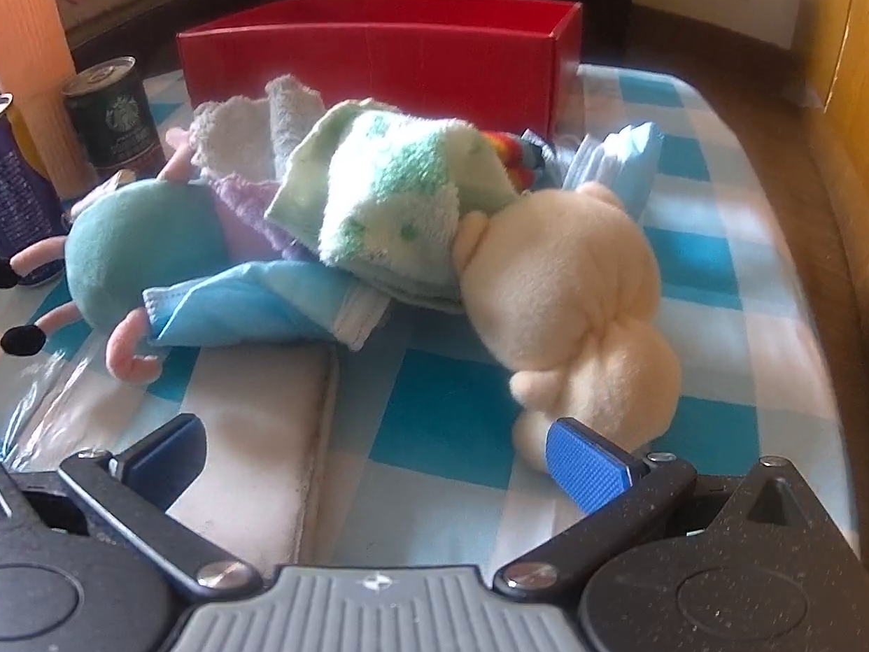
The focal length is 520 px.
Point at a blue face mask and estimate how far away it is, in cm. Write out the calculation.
Location: (247, 310)
Edge pixels: (144, 301), (388, 306)
Size in the image = √((388 − 144)² + (306 − 301)²) = 244 px
Actual size ≈ 8.9 cm
Distance from the camera = focal length × actual size / size in the image = 520 × 8.9 / 244 = 19.0 cm
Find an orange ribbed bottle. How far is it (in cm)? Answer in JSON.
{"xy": [22, 45], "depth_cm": 24.7}
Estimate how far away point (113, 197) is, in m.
0.19
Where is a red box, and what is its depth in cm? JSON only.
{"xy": [379, 51], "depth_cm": 29.4}
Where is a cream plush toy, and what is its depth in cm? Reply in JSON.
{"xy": [569, 290], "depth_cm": 15.5}
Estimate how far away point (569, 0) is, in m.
0.86
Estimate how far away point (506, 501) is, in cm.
17.2
